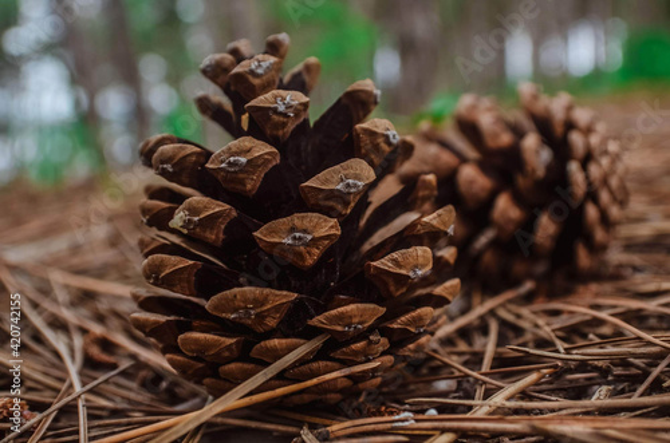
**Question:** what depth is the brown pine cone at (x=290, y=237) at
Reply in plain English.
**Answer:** Depth: 15.1 cm.

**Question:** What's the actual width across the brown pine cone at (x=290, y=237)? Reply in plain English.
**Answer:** Looks like 7.3 cm.

